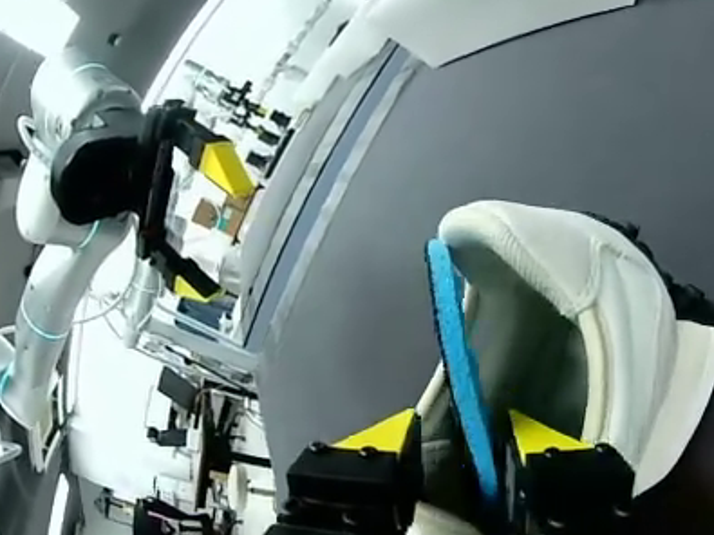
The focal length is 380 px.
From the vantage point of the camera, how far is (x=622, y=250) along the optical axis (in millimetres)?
90

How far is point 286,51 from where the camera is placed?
3.34 meters

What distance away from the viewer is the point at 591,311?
0.08 metres

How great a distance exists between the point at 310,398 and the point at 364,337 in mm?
142

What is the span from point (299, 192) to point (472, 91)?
2.736 feet

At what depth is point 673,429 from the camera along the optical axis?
3.73 inches

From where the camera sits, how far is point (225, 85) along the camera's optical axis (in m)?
1.29

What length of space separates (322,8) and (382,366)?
405.2 centimetres

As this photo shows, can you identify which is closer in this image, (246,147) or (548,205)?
(548,205)

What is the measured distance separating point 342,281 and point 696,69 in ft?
1.51

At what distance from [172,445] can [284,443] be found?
4319 millimetres

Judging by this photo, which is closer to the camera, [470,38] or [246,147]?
[470,38]

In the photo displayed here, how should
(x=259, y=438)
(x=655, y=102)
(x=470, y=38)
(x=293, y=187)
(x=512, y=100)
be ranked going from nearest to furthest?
1. (x=655, y=102)
2. (x=512, y=100)
3. (x=470, y=38)
4. (x=293, y=187)
5. (x=259, y=438)

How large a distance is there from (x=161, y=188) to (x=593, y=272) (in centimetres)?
30.8

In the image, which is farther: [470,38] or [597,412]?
[470,38]

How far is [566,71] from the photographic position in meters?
0.26

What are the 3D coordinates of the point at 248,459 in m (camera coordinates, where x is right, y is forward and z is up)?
(-0.532, 1.496, -0.827)

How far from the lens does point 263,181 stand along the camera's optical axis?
398.5 cm

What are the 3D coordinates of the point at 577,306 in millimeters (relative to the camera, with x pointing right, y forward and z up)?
(56, 85, -10)

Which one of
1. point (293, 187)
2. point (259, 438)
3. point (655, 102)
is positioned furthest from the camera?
point (259, 438)

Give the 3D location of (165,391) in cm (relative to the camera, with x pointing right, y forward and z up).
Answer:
(-109.3, 182.3, -64.2)

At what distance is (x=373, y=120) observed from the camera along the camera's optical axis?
73.3cm

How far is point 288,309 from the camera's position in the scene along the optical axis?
0.72 m
